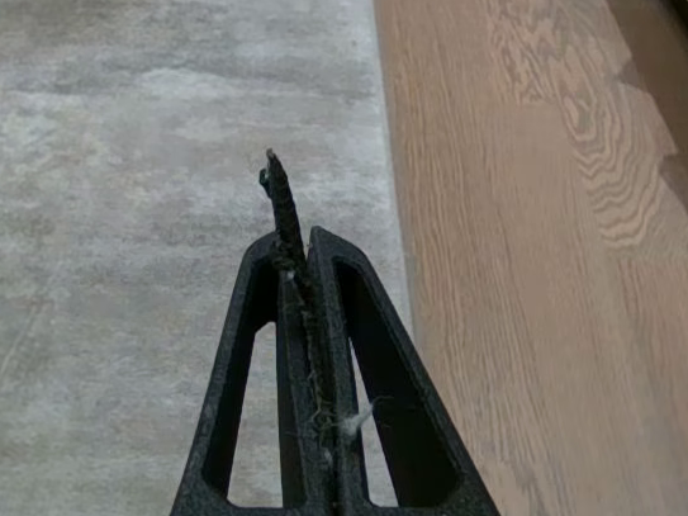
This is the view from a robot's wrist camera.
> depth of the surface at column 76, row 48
131.7 cm
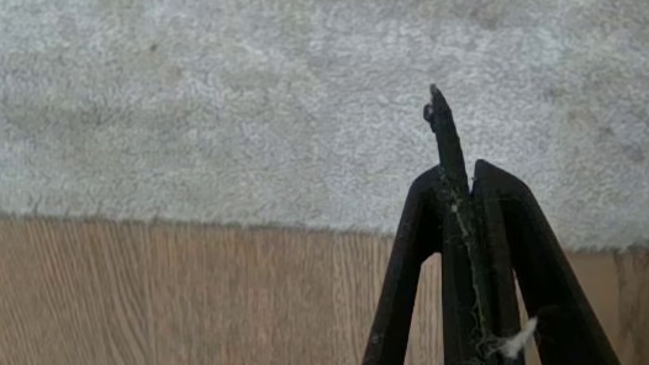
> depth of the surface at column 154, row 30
47.9 cm
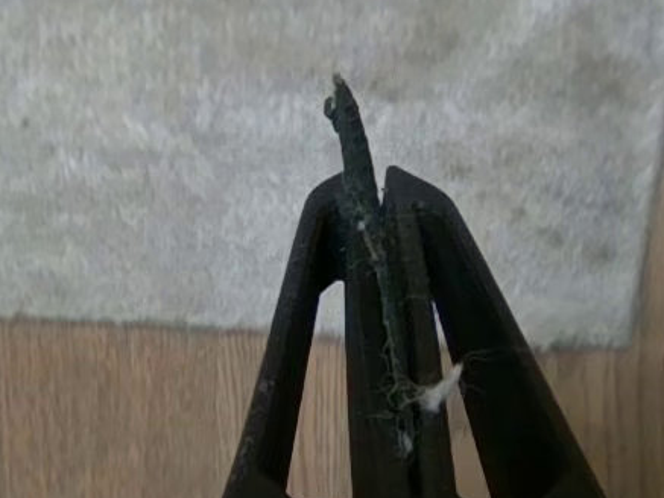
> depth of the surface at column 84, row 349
56.4 cm
